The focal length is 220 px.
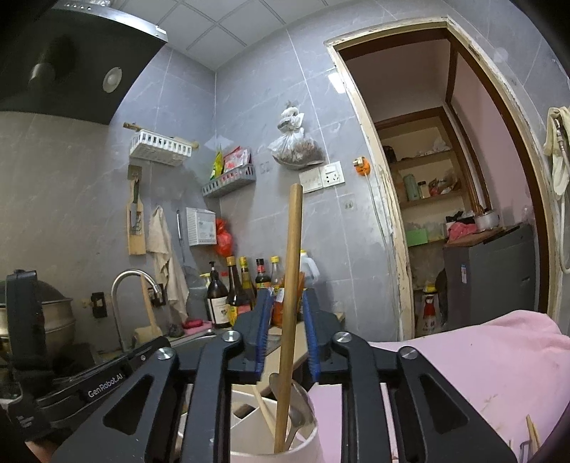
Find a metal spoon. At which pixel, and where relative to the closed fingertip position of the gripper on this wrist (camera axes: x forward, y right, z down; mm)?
[296,417], offset (-24, 8, 78)

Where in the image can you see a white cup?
[278, 452]

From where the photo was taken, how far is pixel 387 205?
67.7 centimetres

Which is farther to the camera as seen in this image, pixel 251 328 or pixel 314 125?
pixel 314 125

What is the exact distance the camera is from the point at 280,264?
870 millimetres

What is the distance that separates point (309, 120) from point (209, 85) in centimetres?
82.9

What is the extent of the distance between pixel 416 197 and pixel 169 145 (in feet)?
6.202

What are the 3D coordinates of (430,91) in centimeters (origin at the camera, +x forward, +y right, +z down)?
(138.2, 141.6, -140.1)

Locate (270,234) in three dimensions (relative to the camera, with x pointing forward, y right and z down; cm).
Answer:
(90.5, -4.9, -1.5)

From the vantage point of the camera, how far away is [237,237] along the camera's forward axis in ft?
3.306

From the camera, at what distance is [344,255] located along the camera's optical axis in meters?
0.746

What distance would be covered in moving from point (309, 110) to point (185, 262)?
0.818m

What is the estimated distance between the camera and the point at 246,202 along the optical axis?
978 mm

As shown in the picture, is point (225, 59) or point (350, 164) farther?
point (225, 59)

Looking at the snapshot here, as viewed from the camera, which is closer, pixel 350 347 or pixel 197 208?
pixel 350 347

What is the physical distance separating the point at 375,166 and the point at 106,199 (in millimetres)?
954

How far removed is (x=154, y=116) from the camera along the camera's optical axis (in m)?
0.769

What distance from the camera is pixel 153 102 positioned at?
763mm

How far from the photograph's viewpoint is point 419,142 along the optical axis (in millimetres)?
1671
